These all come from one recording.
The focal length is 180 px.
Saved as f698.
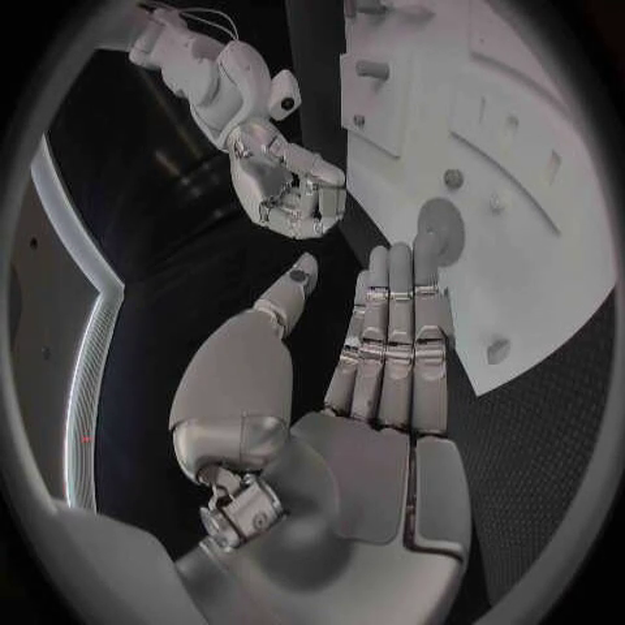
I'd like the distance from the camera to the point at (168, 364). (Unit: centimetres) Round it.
69 centimetres.
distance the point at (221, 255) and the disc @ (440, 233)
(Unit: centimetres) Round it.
115 centimetres.
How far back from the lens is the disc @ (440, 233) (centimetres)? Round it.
15 centimetres.
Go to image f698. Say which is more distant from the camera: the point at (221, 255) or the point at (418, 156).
The point at (221, 255).
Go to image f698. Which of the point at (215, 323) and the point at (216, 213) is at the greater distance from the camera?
The point at (216, 213).
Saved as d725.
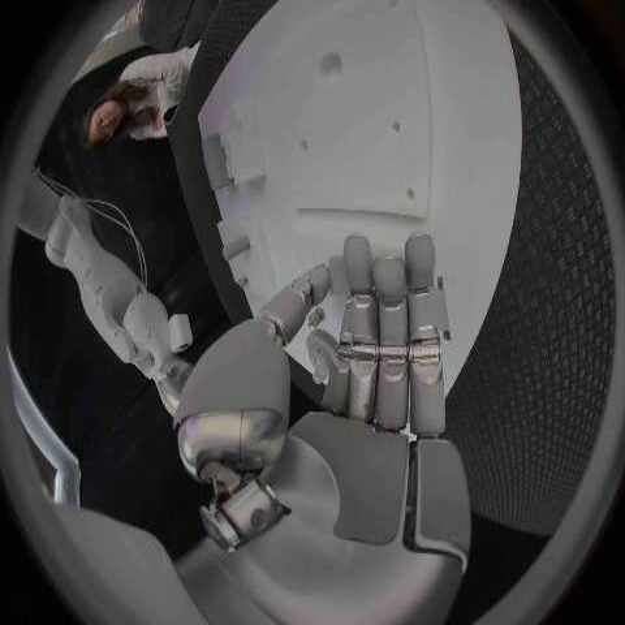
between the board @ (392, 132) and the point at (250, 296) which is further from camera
The point at (250, 296).
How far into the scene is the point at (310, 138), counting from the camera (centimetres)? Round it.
11 centimetres.
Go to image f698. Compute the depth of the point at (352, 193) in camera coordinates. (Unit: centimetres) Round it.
34 centimetres.
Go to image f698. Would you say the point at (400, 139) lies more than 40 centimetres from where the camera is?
No.
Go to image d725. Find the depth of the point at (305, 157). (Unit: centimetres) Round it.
12 centimetres.
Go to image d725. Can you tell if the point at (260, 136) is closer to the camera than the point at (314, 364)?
Yes.
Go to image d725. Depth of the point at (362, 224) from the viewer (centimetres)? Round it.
12 centimetres.
